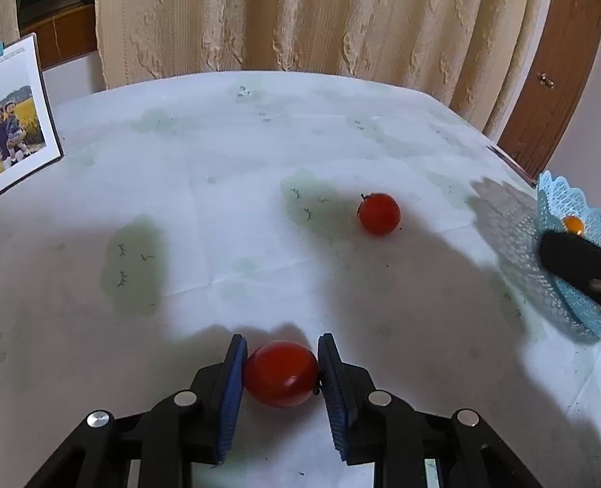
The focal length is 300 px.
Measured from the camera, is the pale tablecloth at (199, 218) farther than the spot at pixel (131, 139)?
No
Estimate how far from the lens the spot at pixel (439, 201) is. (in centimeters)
23.6
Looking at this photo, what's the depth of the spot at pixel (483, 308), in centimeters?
16.4
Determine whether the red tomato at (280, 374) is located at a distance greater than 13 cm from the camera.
No
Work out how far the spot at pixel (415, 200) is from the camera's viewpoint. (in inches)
9.0
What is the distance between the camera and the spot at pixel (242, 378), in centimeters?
10.2
